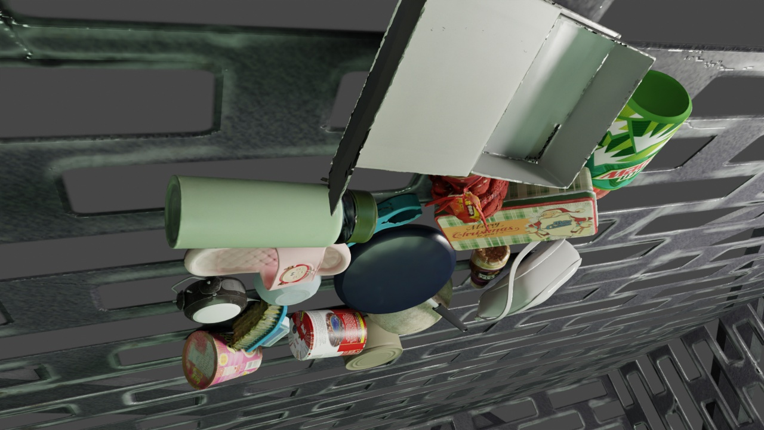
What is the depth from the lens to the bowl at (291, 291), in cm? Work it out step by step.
Edges: (253, 283), (320, 283)
Physical size across the line of sight ≈ 10.2 cm
Size in the image = 320 − 253 = 67 px
Focal length ≈ 550 px
Distance = focal length × physical size ÷ size in the image = 550 × 10.2 ÷ 67 = 83.7 cm
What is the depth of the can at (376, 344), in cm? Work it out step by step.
Edges: (373, 321), (348, 369)
Physical size across the line of sight ≈ 11.4 cm
Size in the image = √((373 − 348)² + (369 − 321)²) = 54 px
Distance = focal length × physical size ÷ size in the image = 550 × 11.4 ÷ 54 = 116.1 cm
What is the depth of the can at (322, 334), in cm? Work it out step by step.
Edges: (288, 336), (367, 330)
Physical size across the line of sight ≈ 14.4 cm
Size in the image = √((367 − 288)² + (336 − 330)²) = 79 px
Distance = focal length × physical size ÷ size in the image = 550 × 14.4 ÷ 79 = 100.3 cm
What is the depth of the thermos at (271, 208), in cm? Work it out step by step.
Edges: (165, 212), (378, 212)
Physical size across the line of sight ≈ 23.8 cm
Size in the image = 378 − 165 = 213 px
Distance = focal length × physical size ÷ size in the image = 550 × 23.8 ÷ 213 = 61.5 cm
